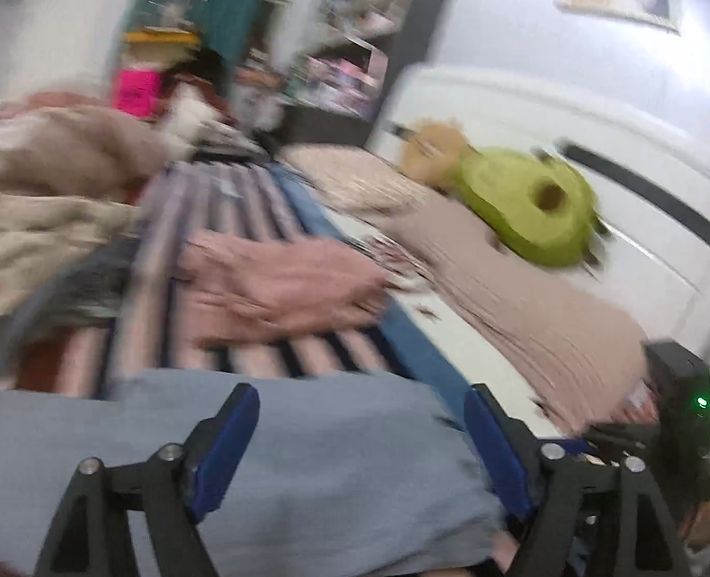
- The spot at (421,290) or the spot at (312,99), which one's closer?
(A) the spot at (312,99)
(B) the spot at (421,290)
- B
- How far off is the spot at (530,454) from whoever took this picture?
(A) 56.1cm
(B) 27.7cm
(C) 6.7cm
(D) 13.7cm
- C
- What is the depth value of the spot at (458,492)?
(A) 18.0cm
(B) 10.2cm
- A
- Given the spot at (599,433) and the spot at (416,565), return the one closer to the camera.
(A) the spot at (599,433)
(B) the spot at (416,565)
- B
